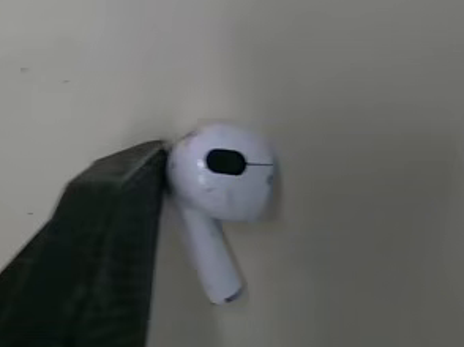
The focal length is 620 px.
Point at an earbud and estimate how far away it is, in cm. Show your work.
Pixel: (221, 174)
Opposite edges: (194, 262), (235, 125)
Span in the image = sqrt((235 - 194)^2 + (262 - 125)^2) = 143 px
Real span: about 2.4 cm
Depth = focal length * real span / span in the image = 620 * 2.4 / 143 = 10.4 cm
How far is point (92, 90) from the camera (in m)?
0.10
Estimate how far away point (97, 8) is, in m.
0.10
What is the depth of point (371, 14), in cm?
10.1
